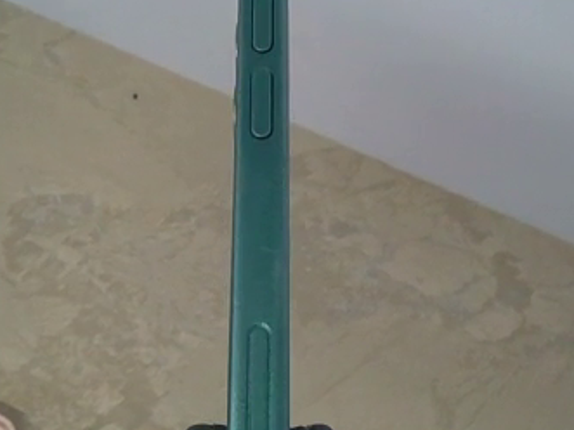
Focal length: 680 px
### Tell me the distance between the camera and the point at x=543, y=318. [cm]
47.1 cm

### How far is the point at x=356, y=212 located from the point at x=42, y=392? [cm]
24.7 cm

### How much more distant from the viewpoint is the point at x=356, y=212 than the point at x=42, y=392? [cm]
12.0 cm

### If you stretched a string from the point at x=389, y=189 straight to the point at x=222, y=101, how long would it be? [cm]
15.0 cm

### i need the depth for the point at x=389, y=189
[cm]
51.8 cm

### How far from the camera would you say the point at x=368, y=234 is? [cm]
48.9 cm

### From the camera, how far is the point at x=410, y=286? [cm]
46.8 cm

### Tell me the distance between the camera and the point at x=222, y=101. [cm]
54.6 cm

